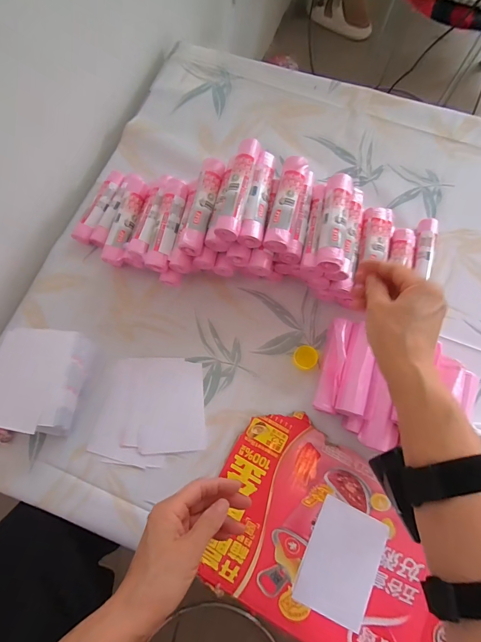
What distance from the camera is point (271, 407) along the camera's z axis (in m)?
0.450

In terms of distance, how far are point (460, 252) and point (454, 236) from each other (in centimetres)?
2.6

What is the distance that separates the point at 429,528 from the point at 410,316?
15.7 centimetres

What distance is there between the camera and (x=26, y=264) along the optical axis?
520 mm

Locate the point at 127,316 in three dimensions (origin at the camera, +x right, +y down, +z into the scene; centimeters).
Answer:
(-15.8, -0.7, 47.6)

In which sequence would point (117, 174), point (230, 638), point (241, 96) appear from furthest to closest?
1. point (230, 638)
2. point (241, 96)
3. point (117, 174)

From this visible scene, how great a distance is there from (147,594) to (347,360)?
30.5 cm

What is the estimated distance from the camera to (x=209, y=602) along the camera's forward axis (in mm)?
771

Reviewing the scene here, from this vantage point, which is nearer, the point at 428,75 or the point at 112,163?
the point at 112,163

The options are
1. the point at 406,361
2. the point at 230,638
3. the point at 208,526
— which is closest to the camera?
the point at 406,361

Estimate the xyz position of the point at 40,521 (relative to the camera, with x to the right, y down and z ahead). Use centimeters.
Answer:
(-23.9, 23.9, 40.6)

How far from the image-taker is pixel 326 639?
0.366m

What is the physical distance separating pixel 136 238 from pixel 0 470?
33.1 cm

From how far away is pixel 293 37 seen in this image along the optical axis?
118.3cm

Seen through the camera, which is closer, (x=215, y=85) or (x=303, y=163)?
(x=303, y=163)

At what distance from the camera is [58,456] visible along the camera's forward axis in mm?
425

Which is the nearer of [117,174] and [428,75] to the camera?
[117,174]

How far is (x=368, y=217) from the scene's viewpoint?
0.443 m

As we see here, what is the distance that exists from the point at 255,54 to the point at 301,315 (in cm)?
104.0

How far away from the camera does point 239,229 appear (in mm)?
379

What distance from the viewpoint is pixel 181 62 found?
0.589 metres

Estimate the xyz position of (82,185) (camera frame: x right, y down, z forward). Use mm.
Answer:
(-270, -230, 581)

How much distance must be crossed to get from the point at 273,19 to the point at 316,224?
114.4 centimetres
